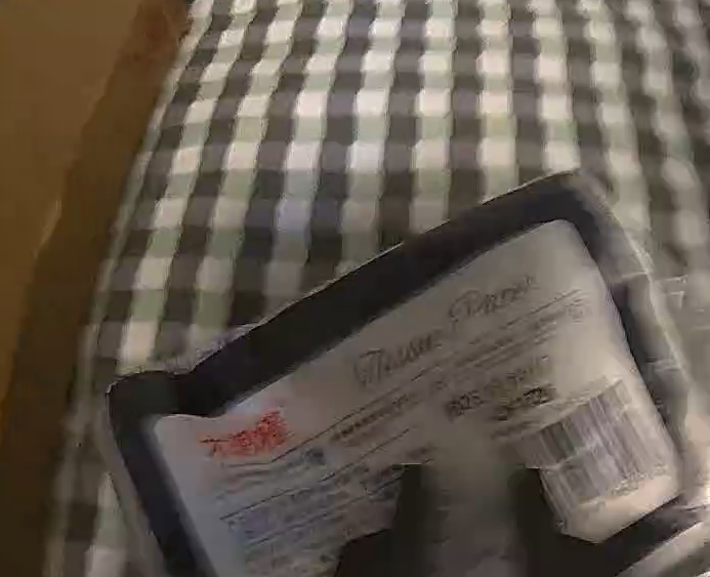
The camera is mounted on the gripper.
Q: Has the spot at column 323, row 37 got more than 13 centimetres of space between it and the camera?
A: yes
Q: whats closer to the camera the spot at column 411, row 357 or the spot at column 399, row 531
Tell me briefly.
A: the spot at column 399, row 531
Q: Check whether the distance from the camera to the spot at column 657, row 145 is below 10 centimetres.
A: no
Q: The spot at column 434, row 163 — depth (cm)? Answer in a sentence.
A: I'd estimate 17.8 centimetres.
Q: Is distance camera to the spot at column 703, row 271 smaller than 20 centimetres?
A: yes
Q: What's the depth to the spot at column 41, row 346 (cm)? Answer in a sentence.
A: It's about 13.2 centimetres away.
